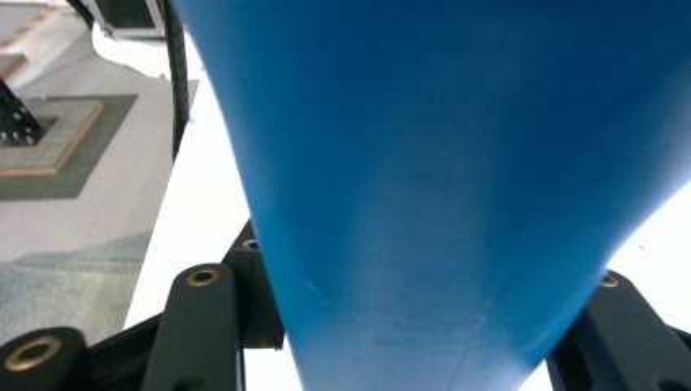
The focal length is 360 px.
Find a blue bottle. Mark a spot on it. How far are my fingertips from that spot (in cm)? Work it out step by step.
Where the fingertips would meet: pixel (372, 215), depth ≈ 11.2 cm
Blue bottle: pixel (440, 163), depth ≈ 4.0 cm
Forward = object depth - fingertip depth = 4.0 - 11.2 = -7.2 cm
Right of the fingertips ≈ 0.2 cm
Down from the fingertips ≈ -1.0 cm
Distance = √(forward² + right² + down²) = √((-7.2)² + 0.2² + (-1.0)²) = 7.3 cm
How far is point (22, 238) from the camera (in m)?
1.054
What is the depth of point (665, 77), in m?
0.033
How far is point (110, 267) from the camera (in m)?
0.311
